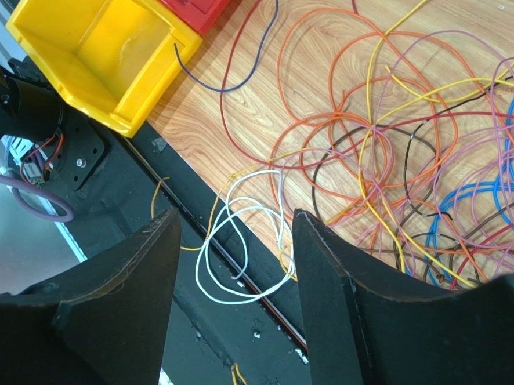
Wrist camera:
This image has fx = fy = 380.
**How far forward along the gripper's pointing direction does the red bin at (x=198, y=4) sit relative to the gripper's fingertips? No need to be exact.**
Around 244 millimeters forward.

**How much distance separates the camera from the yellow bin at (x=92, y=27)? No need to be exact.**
442 millimeters or so.

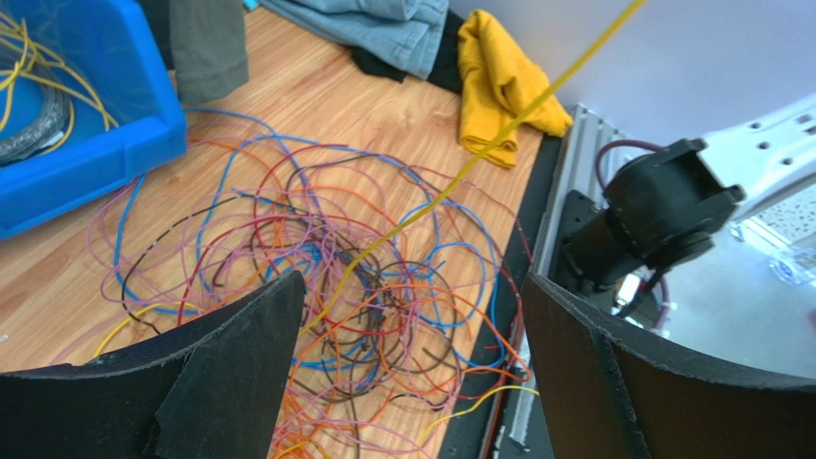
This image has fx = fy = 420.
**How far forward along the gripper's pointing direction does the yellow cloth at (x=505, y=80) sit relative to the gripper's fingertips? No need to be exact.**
Around 353 millimeters forward.

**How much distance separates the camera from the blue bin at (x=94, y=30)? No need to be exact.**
246 millimeters or so.

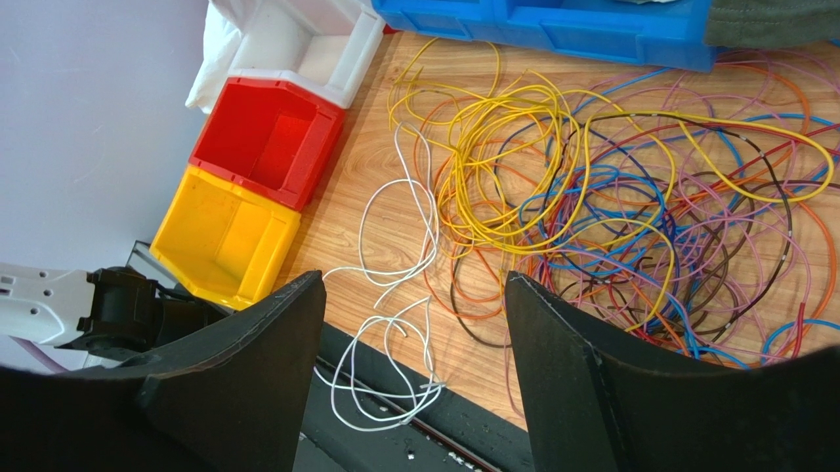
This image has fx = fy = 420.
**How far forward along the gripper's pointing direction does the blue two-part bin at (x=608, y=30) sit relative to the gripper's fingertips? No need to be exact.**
Around 198 millimeters forward.

